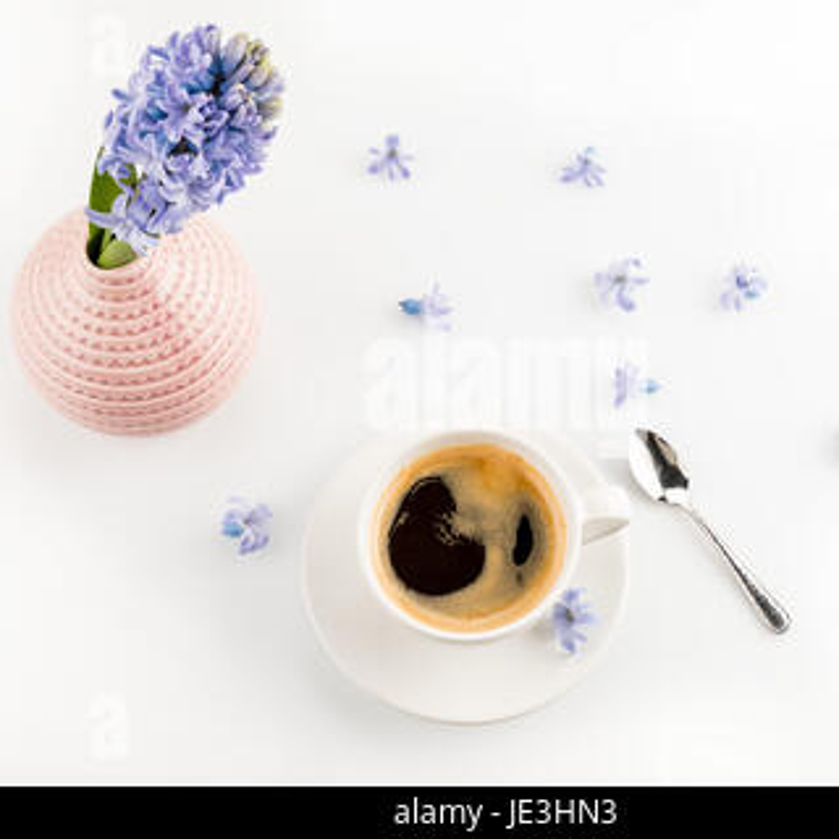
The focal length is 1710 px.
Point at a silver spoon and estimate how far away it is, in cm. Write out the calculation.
Position in the image: (677, 494)
Edge pixels: (633, 436), (785, 630)
Size in the image = √((785 - 633)² + (630 - 436)²) = 246 px
Real size ≈ 11.9 cm
Depth = focal length · real size / size in the image = 1710 · 11.9 / 246 = 82.7 cm
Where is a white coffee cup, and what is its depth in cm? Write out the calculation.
Position in the image: (572, 504)
Edge pixels: (360, 533), (627, 509)
Size in the image = √((627 - 360)² + (533 - 509)²) = 268 px
Real size ≈ 11.6 cm
Depth = focal length · real size / size in the image = 1710 · 11.6 / 268 = 74.0 cm
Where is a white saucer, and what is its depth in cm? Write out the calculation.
Position in the image: (436, 659)
Edge pixels: (302, 583), (604, 648)
Size in the image = √((604 - 302)² + (648 - 583)²) = 309 px
Real size ≈ 14.1 cm
Depth = focal length · real size / size in the image = 1710 · 14.1 / 309 = 78.0 cm
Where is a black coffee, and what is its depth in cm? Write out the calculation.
Position in the image: (470, 538)
Edge pixels: (394, 599), (541, 475)
Size in the image = √((541 - 394)² + (599 - 475)²) = 192 px
Real size ≈ 8.6 cm
Depth = focal length · real size / size in the image = 1710 · 8.6 / 192 = 76.6 cm
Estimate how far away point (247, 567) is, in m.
0.811
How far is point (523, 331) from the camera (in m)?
0.844
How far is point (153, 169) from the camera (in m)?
0.617
